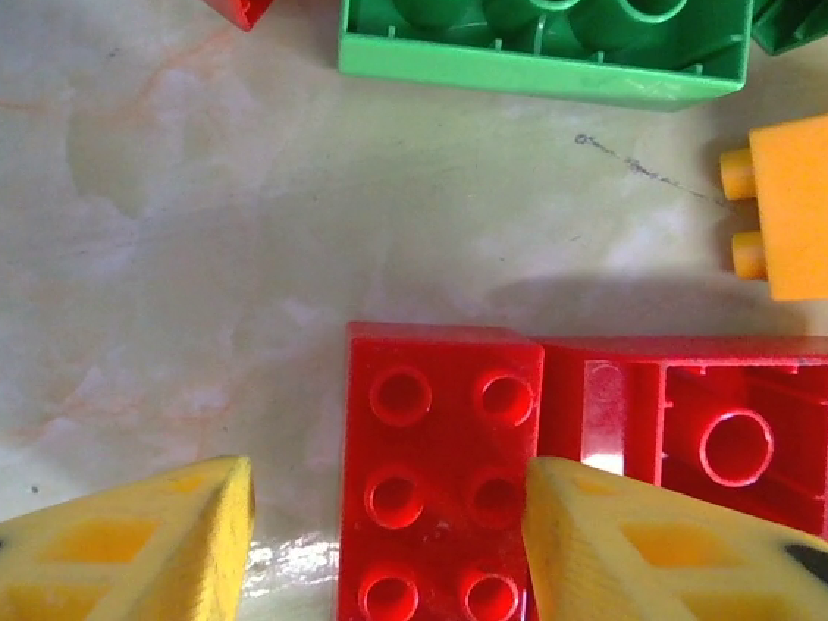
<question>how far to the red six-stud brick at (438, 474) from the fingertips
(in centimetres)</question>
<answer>roughly 1.0 centimetres</answer>
